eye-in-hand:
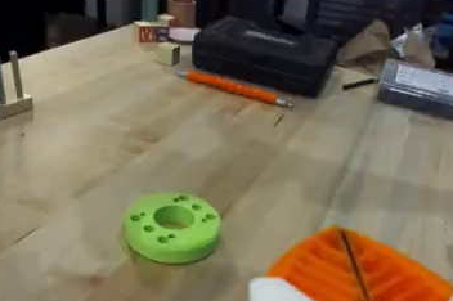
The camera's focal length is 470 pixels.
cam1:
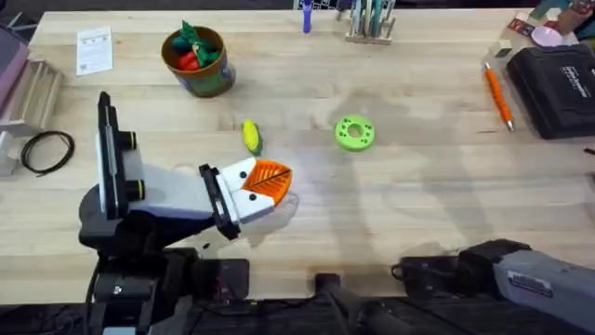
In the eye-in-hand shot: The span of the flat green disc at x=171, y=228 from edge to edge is 8.7 cm.
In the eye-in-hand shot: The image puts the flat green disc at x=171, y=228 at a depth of 44.6 cm.
